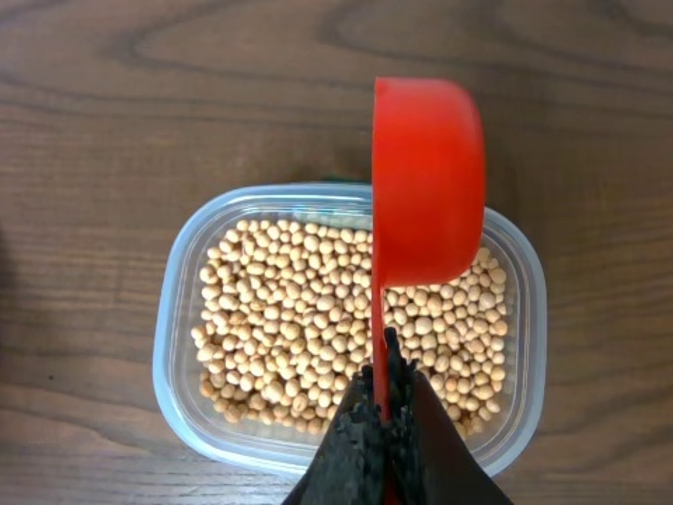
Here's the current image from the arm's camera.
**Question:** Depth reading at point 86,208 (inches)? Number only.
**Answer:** 11

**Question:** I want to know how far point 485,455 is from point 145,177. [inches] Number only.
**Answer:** 10

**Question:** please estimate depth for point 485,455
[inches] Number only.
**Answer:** 7

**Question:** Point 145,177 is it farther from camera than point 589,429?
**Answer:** yep

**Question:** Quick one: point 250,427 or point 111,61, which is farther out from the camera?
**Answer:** point 111,61

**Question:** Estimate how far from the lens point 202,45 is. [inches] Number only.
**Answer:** 12

